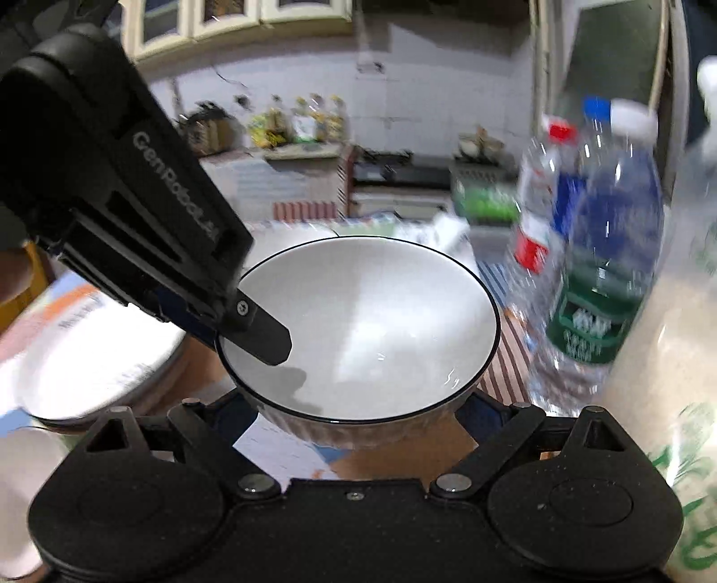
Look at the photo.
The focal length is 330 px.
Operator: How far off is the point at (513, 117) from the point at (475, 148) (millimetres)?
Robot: 375 millimetres or so.
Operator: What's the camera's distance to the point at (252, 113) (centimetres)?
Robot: Roughly 141.3 centimetres from the viewpoint.
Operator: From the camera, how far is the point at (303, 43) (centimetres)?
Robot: The camera is 121.0 centimetres from the point at (303, 43).
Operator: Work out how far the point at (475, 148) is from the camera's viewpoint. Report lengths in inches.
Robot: It's about 48.6 inches away.
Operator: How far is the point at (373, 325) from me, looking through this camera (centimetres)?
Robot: Looks like 17.4 centimetres.
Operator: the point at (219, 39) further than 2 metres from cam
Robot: no
